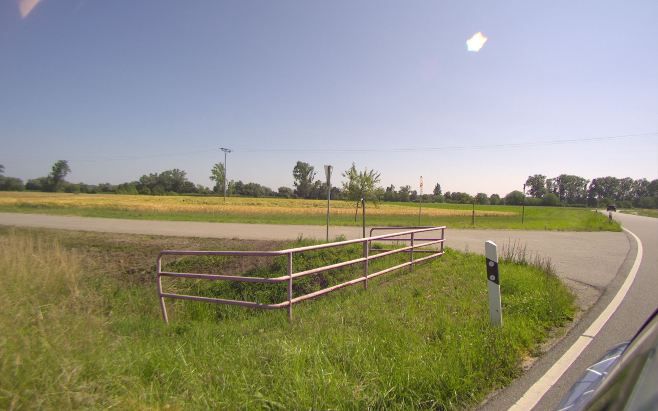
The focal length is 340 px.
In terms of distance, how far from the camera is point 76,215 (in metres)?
23.9

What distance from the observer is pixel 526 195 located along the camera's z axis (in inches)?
1344

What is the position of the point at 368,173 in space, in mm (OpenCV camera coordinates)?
(3214, -1966, 25144)

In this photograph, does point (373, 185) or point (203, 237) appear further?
point (373, 185)

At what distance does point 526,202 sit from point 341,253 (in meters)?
30.2

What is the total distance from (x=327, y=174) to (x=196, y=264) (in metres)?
5.55

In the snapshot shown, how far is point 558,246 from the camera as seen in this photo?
1210 centimetres

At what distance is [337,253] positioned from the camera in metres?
11.4

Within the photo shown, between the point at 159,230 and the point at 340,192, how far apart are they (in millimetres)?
13707

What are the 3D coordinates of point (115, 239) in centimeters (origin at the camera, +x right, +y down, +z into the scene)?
(-907, 158, 1474)

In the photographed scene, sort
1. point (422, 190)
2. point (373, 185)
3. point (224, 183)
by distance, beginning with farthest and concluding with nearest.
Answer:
1. point (224, 183)
2. point (373, 185)
3. point (422, 190)

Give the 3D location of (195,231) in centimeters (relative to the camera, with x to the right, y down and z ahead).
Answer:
(-611, 137, 1605)

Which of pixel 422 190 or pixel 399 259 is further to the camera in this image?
pixel 422 190

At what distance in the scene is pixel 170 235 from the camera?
1479 cm

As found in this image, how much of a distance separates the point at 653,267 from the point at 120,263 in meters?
16.2

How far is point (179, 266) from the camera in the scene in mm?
12005

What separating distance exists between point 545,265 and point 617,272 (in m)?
1.66

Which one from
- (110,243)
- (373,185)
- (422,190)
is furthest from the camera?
(373,185)

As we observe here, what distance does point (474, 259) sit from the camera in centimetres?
885

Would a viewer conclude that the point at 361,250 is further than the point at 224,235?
No

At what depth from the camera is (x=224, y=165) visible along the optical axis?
222 feet

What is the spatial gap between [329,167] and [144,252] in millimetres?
7956

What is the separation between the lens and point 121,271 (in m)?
12.3
